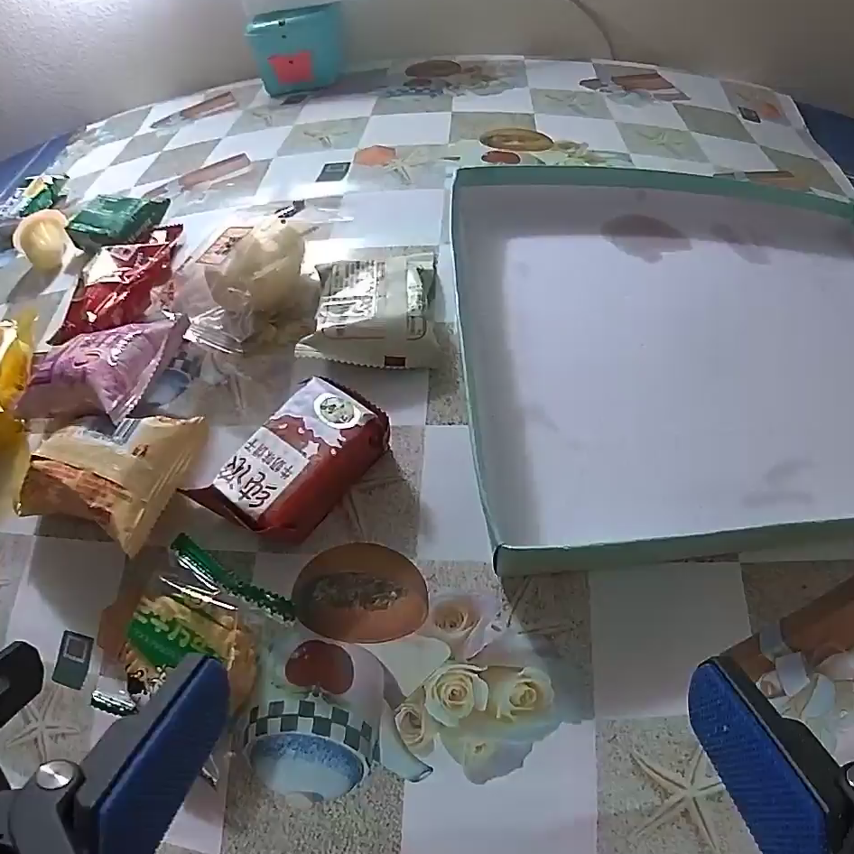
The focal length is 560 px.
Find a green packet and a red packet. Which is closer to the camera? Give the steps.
Green packet: at (183, 631), depth ≈ 17.9 cm
Red packet: at (296, 464), depth ≈ 20.5 cm
Compare the depths: 17.9 < 20.5
Closer: green packet
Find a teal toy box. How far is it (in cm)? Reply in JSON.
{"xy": [296, 53], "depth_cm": 37.3}
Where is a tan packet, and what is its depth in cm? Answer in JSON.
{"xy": [116, 473], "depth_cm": 18.9}
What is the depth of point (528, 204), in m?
0.294
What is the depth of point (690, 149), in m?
0.345
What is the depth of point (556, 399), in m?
0.241
